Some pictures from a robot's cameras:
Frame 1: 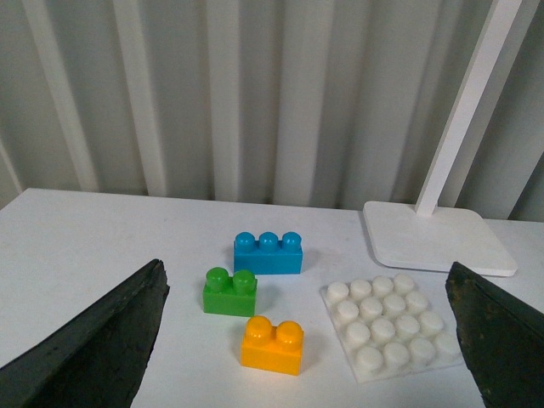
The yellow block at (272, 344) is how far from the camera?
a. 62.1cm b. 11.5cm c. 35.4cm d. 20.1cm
c
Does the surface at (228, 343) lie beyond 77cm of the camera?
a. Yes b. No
b
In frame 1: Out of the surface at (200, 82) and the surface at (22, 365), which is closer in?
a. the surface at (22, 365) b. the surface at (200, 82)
a
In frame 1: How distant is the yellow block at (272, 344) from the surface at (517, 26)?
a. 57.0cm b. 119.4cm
a
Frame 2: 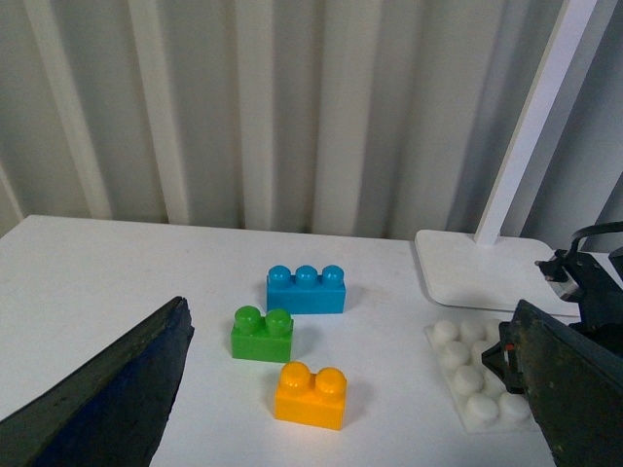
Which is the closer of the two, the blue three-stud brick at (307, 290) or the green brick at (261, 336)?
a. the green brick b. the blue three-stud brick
a
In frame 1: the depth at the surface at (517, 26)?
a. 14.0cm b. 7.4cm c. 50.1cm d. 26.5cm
c
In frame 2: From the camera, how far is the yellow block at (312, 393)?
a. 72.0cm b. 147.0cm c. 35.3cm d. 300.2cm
c
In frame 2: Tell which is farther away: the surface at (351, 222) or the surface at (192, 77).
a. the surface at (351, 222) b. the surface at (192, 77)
a
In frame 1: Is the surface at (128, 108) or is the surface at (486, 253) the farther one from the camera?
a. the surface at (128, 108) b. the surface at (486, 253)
a
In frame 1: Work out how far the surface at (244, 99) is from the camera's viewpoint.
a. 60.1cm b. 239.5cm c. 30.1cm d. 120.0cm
a
